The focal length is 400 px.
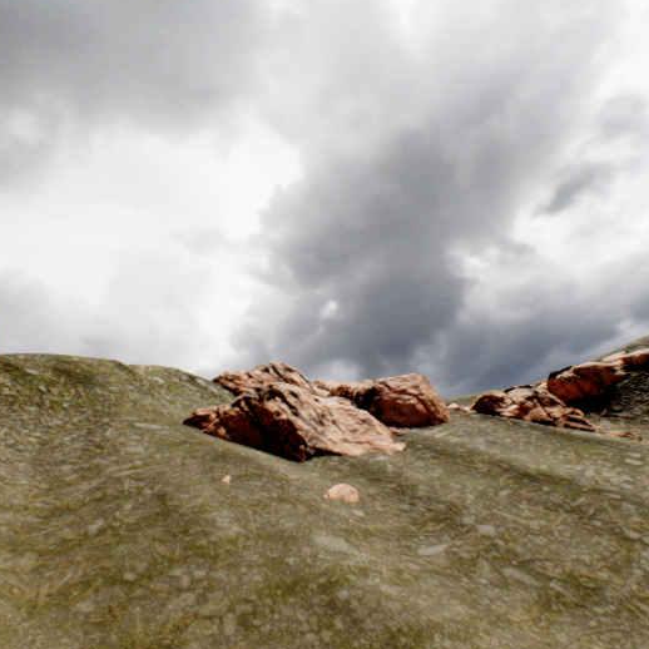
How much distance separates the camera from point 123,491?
2155cm

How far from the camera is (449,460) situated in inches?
1185

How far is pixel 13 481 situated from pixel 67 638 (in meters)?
12.8

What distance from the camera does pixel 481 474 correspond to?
2771cm

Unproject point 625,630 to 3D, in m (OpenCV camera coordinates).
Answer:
(10.65, 10.89, 15.25)

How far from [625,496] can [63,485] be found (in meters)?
31.5

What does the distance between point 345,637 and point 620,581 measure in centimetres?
1236

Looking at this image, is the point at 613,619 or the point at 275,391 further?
the point at 275,391

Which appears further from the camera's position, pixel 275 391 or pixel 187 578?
pixel 275 391

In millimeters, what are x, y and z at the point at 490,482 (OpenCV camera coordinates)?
(10441, 10080, 26416)

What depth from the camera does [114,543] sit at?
56.5ft

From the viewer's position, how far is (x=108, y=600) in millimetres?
14156

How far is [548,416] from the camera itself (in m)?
39.7

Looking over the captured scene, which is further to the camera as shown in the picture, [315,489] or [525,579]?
[315,489]

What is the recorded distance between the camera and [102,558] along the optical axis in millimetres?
16263

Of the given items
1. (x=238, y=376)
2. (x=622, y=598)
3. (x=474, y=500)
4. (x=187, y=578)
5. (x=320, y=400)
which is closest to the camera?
(x=187, y=578)

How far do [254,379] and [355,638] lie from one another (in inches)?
1822

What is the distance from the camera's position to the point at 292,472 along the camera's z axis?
26924 mm

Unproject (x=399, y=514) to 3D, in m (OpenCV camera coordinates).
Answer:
(4.07, 10.58, 23.03)

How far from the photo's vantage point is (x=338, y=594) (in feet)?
49.1

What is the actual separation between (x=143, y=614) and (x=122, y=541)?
14.9 feet

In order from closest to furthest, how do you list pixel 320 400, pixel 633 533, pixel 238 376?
pixel 633 533
pixel 320 400
pixel 238 376

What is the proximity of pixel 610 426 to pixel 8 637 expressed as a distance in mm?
51953
